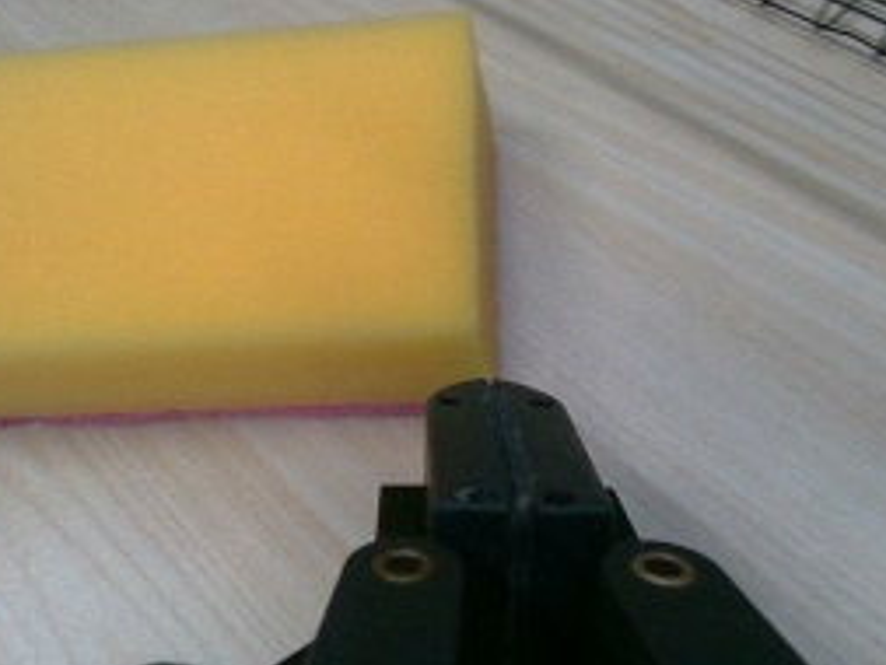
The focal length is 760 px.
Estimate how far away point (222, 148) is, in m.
0.13
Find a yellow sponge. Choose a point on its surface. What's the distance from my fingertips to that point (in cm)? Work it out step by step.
Where the fingertips would meet: pixel (472, 428), depth: about 11.2 cm
Yellow sponge: pixel (180, 236), depth: about 12.4 cm
Forward = object depth - fingertip depth = 12.4 - 11.2 = 1.2 cm
Right of the fingertips: about -4.6 cm
Down from the fingertips: about -3.1 cm
Distance = sqrt(forward^2 + right^2 + down^2) = sqrt(1.2^2 + (-4.6)^2 + (-3.1)^2) = 5.7 cm
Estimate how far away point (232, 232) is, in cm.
12.2
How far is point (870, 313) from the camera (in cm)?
13.4
